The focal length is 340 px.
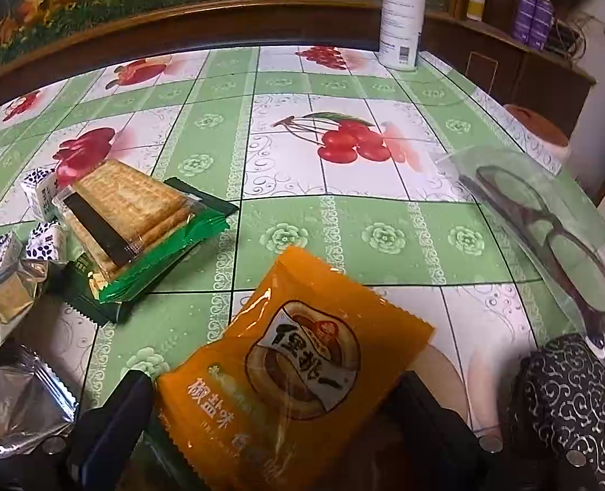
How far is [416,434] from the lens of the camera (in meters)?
0.083

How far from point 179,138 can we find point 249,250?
123 millimetres

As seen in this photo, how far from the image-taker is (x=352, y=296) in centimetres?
12.8

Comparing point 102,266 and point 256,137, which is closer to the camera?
point 102,266

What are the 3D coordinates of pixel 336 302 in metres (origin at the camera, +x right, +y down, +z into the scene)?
(0.013, 0.021, 0.127)

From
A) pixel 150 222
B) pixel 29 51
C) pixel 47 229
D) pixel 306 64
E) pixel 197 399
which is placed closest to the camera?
pixel 197 399

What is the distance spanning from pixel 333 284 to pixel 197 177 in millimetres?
112

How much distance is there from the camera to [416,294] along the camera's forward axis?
0.145 metres

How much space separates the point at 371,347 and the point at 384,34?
347 millimetres

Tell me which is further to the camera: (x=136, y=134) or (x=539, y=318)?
(x=136, y=134)

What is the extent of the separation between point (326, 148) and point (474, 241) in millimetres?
108

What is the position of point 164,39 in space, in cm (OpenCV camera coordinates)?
(-40.2, -65.8, 85.9)

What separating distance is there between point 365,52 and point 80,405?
1.455 feet

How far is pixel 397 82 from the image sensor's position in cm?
31.4

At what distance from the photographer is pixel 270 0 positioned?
0.824 meters

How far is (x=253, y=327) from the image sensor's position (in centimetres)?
12.0

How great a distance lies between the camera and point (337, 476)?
9.4cm

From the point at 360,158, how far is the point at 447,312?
11.4cm

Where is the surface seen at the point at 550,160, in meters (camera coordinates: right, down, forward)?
(0.166, -0.061, 0.178)

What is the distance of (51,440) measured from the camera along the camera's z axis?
0.191 ft

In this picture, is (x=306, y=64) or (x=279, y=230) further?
(x=306, y=64)

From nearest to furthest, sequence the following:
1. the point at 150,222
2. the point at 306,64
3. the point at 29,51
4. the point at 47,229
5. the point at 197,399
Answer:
the point at 197,399, the point at 150,222, the point at 47,229, the point at 306,64, the point at 29,51

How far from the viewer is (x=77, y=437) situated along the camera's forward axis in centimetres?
6.2
